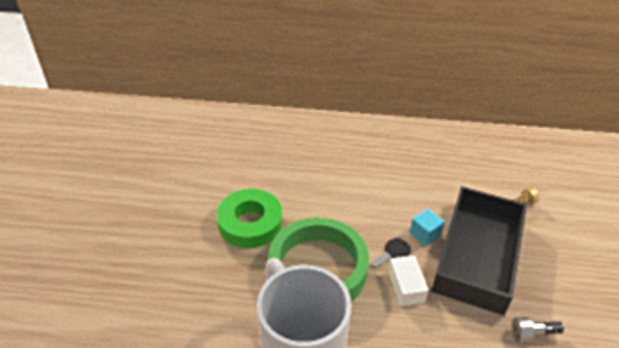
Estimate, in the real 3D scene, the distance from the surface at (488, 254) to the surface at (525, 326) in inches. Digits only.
3.8
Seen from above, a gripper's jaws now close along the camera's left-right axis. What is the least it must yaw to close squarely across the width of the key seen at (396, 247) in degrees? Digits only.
53
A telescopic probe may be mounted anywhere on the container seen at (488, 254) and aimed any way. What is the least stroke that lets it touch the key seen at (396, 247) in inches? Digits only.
1.2
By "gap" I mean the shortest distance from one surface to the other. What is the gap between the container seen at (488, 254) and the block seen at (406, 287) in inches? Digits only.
0.4
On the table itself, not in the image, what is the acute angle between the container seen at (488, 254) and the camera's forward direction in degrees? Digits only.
21
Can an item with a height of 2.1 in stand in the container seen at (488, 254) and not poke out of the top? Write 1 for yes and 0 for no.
0
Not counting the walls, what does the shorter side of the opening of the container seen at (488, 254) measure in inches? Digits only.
2.5
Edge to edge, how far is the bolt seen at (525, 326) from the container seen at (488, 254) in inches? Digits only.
0.4
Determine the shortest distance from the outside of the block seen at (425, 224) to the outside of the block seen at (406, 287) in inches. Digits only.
1.3
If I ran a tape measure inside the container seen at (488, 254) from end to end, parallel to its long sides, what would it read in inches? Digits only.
4.7
